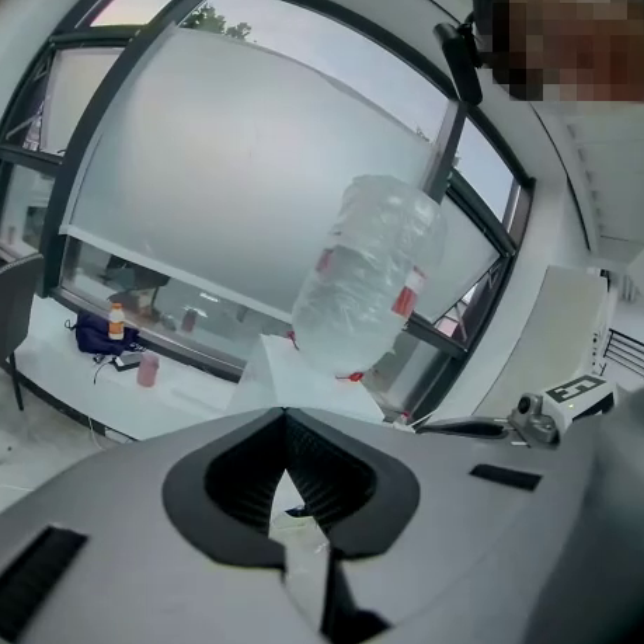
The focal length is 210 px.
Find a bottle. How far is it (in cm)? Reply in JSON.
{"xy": [369, 274], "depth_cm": 38.8}
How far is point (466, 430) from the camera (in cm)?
16.6
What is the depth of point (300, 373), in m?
0.464
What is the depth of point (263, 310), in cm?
104.4
